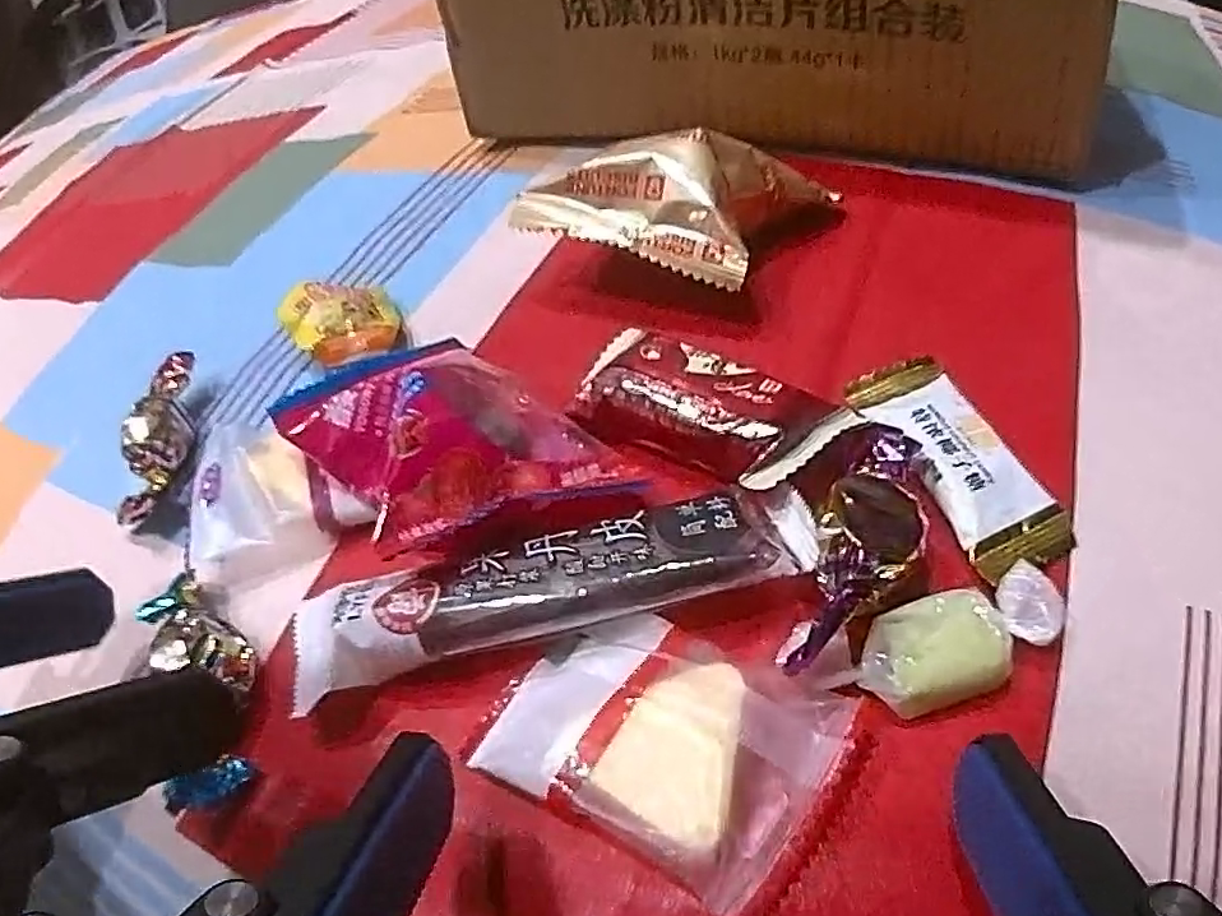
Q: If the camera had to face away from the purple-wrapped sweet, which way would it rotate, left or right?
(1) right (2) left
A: (2)
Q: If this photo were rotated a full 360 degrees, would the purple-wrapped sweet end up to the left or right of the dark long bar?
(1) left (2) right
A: (2)
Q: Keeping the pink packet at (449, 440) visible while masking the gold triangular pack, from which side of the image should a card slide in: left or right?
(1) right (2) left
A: (1)
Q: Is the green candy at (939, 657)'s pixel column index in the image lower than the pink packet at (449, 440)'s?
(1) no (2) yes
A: (1)
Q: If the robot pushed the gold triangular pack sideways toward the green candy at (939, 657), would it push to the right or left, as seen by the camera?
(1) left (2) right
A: (2)
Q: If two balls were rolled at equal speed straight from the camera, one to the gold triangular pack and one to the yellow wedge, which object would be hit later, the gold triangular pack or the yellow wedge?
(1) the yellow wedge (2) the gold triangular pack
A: (2)
